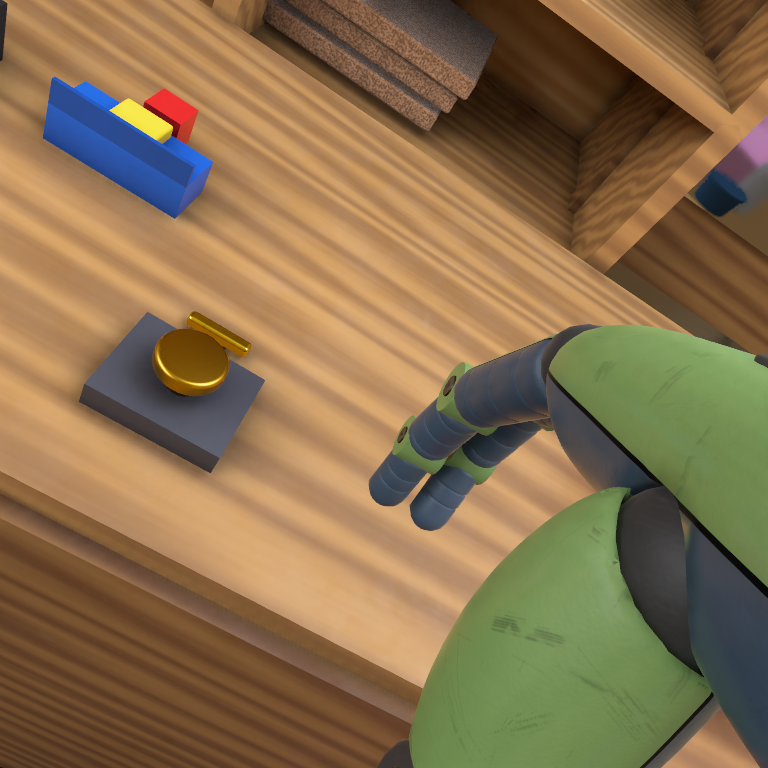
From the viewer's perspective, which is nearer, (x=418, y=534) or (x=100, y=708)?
(x=418, y=534)

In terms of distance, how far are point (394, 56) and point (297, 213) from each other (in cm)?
45.7

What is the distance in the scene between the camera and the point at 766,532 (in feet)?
0.203

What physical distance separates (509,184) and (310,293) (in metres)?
0.629

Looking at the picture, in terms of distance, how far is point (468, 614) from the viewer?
89 millimetres

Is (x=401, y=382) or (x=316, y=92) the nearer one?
(x=401, y=382)

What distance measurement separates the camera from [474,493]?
0.633 meters

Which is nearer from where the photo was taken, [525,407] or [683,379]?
[683,379]

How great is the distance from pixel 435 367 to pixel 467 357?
56 mm

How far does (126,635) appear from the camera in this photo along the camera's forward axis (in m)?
0.530

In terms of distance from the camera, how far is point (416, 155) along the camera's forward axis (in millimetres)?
974

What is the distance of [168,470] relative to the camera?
493 millimetres

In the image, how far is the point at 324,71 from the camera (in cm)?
107.9

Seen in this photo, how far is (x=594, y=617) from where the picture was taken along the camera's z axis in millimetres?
75

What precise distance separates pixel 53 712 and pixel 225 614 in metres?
0.408

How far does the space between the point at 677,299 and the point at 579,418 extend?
132.6cm

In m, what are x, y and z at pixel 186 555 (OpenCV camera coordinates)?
(-0.139, 0.120, 0.463)

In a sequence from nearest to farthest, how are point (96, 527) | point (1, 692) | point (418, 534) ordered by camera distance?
point (96, 527), point (418, 534), point (1, 692)

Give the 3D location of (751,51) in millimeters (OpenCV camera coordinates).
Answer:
(505, -457, 906)

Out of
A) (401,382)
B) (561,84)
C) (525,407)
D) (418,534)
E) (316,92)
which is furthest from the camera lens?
(561,84)

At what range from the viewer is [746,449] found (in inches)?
2.77

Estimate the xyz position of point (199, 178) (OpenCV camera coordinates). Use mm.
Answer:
(-182, -203, 652)

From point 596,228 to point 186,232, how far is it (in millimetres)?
704
